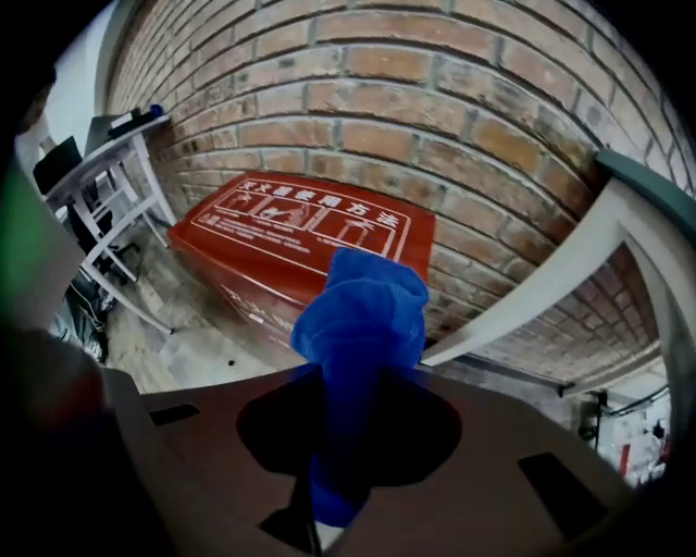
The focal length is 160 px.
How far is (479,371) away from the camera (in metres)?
0.575

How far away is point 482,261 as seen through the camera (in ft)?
0.892

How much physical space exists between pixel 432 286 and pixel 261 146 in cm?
49.7

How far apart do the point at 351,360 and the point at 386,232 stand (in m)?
0.135

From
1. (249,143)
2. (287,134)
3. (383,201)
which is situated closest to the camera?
(383,201)

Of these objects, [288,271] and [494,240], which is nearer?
[288,271]

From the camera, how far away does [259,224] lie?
6.71 inches

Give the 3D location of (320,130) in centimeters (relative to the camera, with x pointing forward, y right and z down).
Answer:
(21.4, -5.1, -24.8)

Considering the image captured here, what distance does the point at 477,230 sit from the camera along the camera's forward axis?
0.237 meters

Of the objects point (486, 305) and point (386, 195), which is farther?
point (486, 305)

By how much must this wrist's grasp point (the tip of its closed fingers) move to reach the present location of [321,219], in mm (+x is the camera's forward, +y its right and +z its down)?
(71, -26, -121)

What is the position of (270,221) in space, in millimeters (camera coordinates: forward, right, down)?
(173, -93, -68)

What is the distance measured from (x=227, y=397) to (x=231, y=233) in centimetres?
18.0

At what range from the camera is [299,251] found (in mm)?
151

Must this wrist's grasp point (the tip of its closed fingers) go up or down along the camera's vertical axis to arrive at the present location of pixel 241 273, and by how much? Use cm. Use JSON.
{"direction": "up", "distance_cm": 5.9}

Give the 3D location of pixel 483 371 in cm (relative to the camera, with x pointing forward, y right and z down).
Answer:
(57.3, 60.4, 41.8)

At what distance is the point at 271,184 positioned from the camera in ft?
0.732

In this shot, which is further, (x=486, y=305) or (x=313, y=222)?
(x=486, y=305)

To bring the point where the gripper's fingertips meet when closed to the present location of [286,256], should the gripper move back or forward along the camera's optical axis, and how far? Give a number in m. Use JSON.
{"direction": "forward", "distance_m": 0.042}

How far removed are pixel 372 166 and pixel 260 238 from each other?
207mm

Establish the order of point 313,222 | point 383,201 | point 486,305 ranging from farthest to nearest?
point 486,305 > point 383,201 > point 313,222

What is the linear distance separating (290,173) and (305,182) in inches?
4.43

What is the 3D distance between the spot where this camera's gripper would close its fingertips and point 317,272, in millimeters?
72

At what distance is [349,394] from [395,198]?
0.285m

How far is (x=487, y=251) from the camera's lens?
0.254m

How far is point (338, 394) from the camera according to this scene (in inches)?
3.13

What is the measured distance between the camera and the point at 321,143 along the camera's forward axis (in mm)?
231
